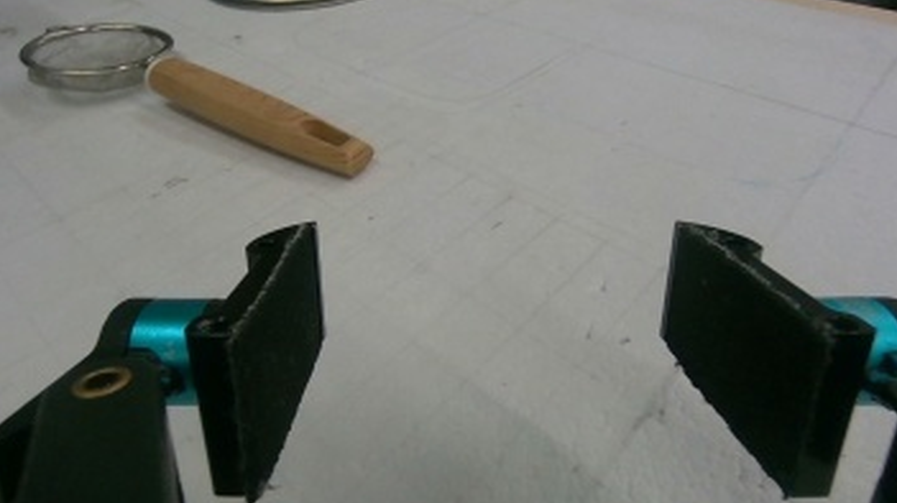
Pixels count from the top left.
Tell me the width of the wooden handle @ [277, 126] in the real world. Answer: 2.0 centimetres.
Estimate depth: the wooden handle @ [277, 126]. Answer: 21.8 centimetres.
